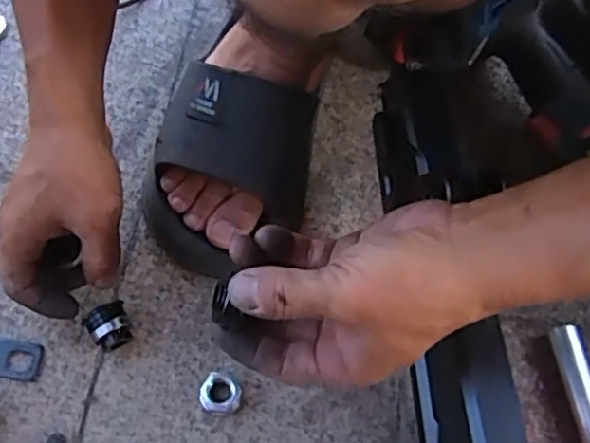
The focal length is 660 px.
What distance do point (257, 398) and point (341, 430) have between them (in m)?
0.057

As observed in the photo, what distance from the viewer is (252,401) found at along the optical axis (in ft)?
1.435

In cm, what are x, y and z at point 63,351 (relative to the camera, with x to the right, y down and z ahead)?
(-15.7, 8.7, 43.6)

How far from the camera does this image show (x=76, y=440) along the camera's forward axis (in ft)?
1.360

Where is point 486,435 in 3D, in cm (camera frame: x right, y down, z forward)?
(9.2, 10.4, 33.4)

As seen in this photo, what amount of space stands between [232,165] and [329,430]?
0.607 ft

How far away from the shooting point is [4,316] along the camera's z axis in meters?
0.440

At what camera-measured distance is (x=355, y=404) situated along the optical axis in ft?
1.455

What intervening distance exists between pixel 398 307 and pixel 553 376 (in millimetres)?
230

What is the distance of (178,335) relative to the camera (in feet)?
1.470

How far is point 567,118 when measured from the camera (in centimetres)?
50.0

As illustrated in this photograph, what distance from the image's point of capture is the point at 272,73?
0.458 metres

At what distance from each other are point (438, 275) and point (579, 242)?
0.055 m

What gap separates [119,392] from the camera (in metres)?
0.430

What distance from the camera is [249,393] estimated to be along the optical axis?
17.28 inches

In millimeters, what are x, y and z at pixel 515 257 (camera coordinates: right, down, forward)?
(89, 14, 279)
